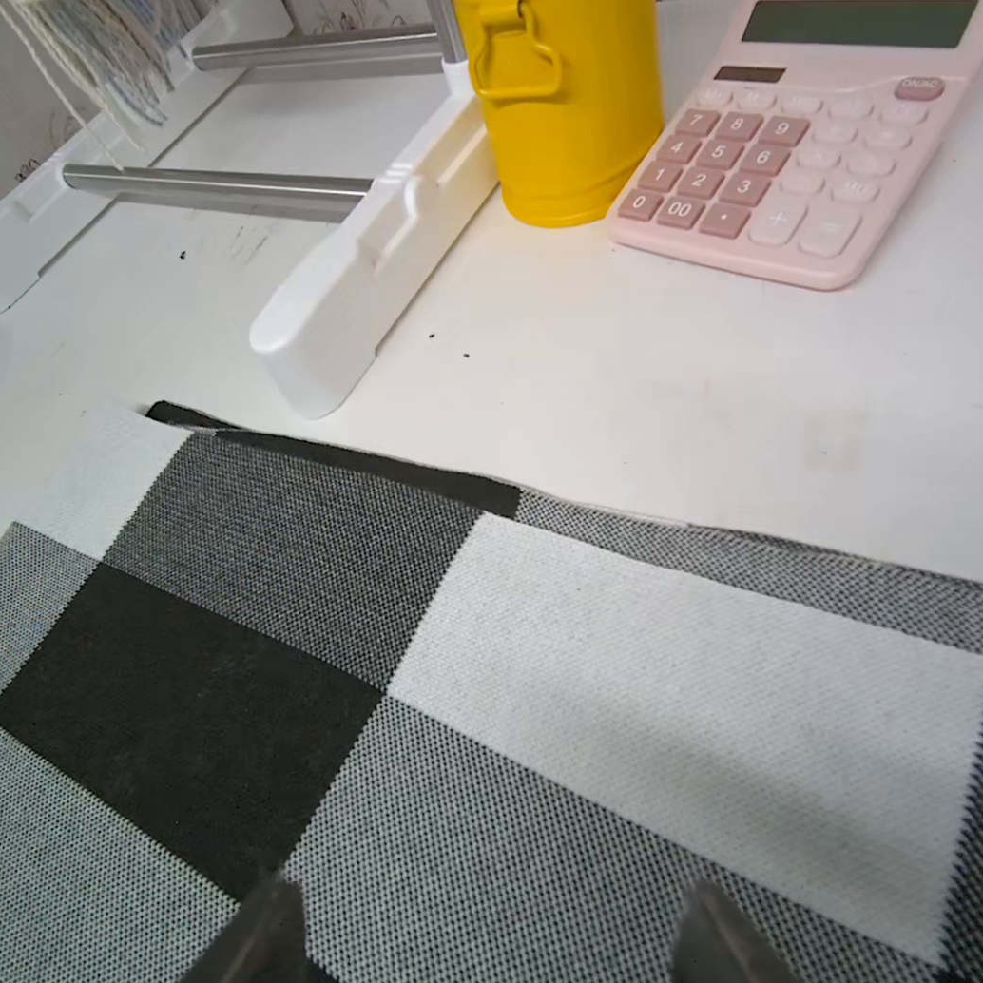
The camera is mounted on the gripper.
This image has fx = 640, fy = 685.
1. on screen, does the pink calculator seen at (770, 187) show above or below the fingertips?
above
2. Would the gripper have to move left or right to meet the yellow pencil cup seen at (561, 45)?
right
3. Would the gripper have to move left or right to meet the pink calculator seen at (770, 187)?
right
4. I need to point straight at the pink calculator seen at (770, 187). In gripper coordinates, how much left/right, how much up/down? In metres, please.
0.126 metres to the right; 0.095 metres up
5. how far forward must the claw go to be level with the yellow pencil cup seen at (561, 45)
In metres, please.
about 0.269 metres
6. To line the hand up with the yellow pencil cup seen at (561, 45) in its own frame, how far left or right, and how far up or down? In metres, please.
0.033 metres to the right; 0.146 metres up
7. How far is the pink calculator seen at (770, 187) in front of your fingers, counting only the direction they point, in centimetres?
about 25.4 centimetres
